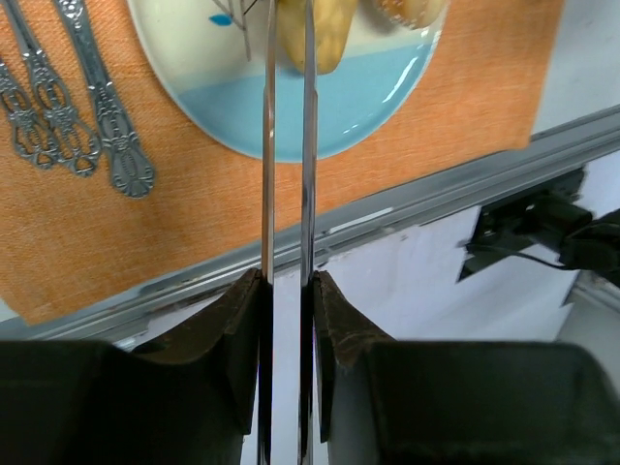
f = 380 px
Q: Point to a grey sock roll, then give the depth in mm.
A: No grey sock roll in this image.
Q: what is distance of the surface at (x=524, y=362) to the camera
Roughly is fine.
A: 33 millimetres.
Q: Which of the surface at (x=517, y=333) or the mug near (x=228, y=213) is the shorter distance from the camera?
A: Not in the image.
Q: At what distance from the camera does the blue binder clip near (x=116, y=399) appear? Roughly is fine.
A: Not in frame.
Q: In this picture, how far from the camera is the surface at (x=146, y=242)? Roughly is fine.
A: 249 millimetres.
